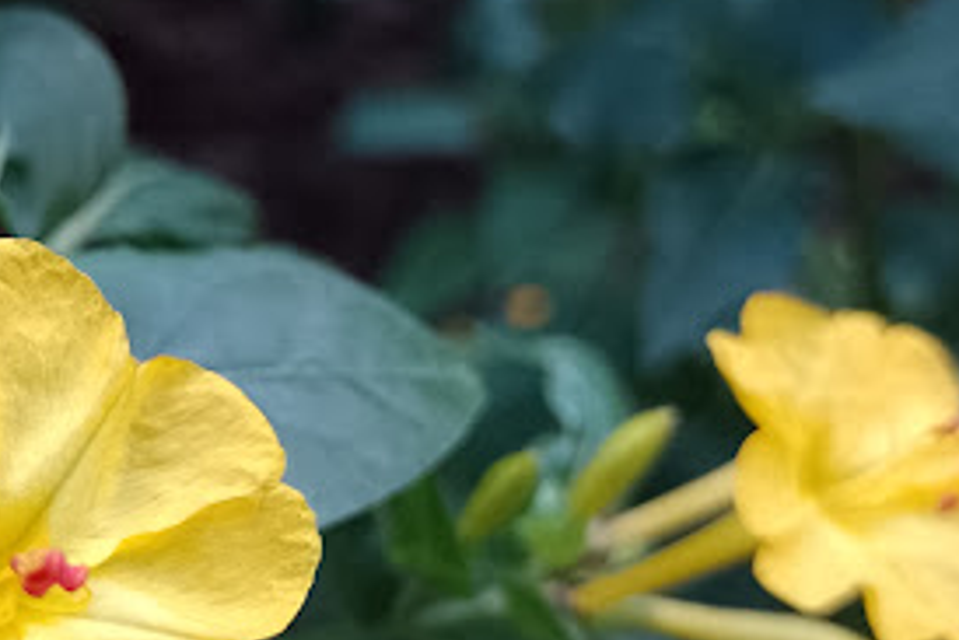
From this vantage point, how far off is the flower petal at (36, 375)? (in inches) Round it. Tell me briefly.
About 6 in.
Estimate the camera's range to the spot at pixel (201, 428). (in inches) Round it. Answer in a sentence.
The camera is 6 in from the spot at pixel (201, 428).
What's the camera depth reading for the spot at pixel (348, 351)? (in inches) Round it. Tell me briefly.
7 in or so.
